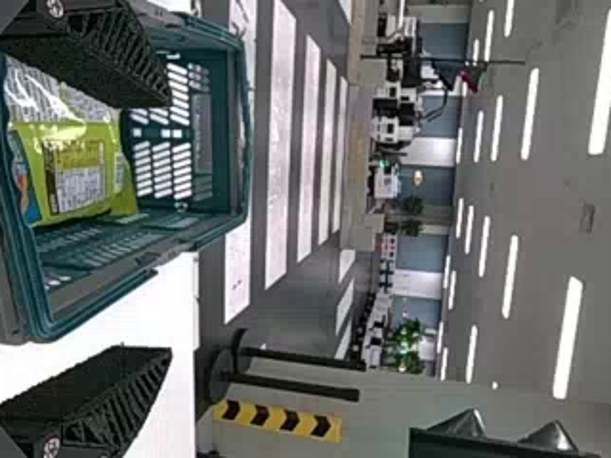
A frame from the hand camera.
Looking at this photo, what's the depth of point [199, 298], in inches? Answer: About 91.5in.
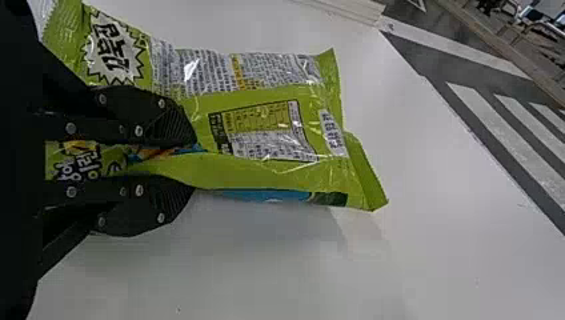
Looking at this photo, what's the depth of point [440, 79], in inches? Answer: About 120.5in.
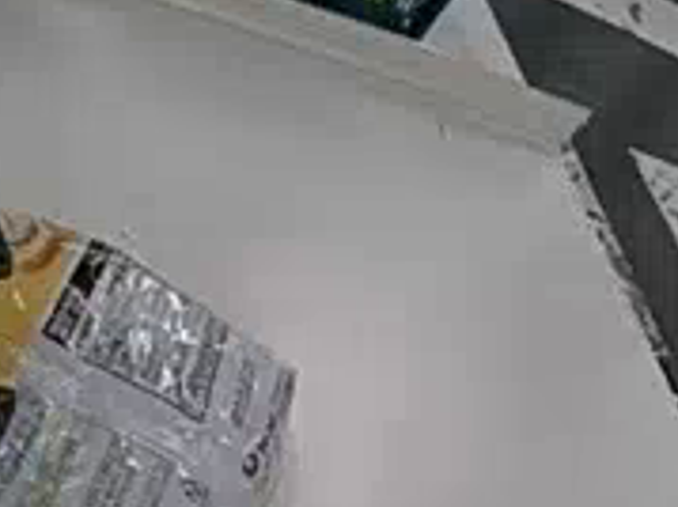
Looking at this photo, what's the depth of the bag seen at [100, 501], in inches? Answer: About 9.8in.
